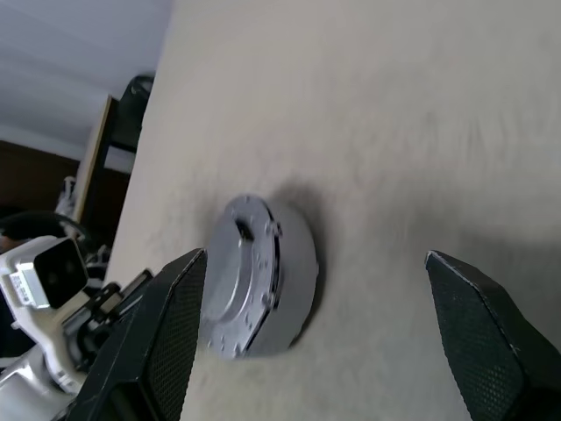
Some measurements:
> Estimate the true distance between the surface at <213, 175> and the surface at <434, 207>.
~23.9 cm
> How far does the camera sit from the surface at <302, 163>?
The camera is 21.7 cm from the surface at <302, 163>.
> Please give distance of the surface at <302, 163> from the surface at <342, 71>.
Best guess: 6.0 cm.
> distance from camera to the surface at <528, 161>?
11.2 cm or so.
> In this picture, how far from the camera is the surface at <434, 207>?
13.5 cm from the camera.
